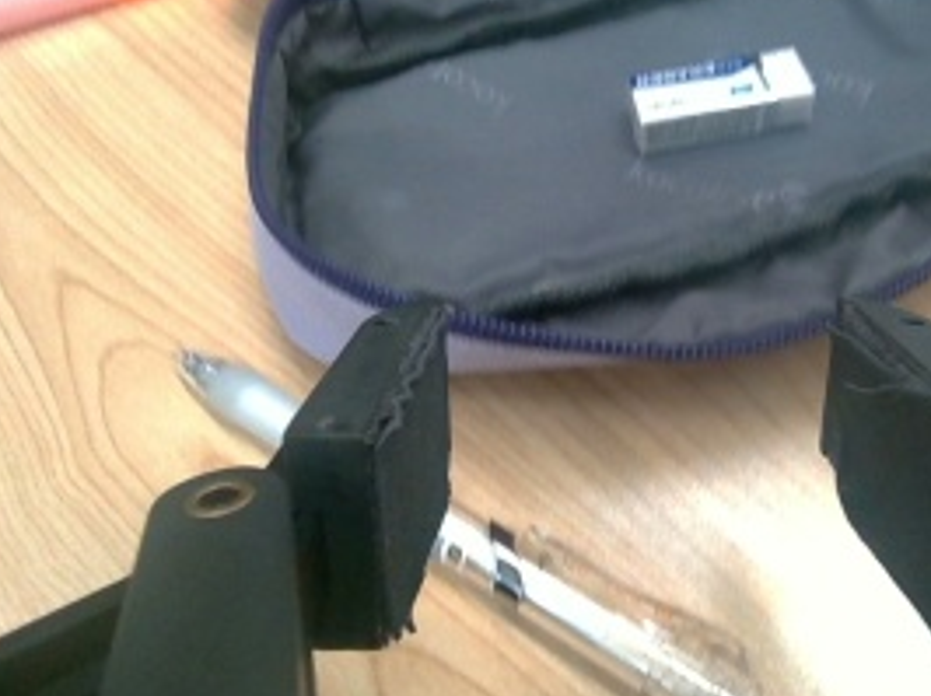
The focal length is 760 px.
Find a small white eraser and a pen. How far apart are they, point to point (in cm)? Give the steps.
Small white eraser: pixel (726, 99), depth: about 18.2 cm
Pen: pixel (533, 575), depth: about 14.4 cm
Gap in the image plane: about 11.0 cm
Depth gap = 18.2 - 14.4 = 3.8 cm
Total distance = sqrt(gap in the image plane^2 + depth gap^2) = sqrt(11.0^2 + 3.8^2) = 11.6 cm
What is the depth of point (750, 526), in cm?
14.7
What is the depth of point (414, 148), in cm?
19.3
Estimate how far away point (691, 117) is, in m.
0.18
